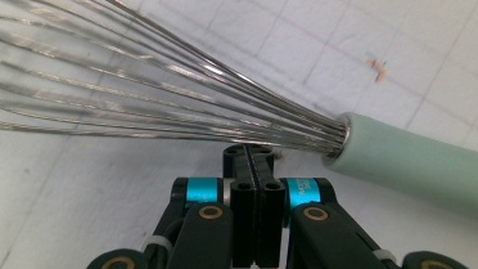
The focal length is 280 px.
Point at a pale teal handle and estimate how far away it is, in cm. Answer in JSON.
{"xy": [440, 171], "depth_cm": 11.1}
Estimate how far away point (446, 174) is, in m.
0.111
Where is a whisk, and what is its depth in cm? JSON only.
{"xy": [75, 68], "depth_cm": 11.9}
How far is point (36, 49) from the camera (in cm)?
11.9
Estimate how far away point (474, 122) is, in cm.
11.8
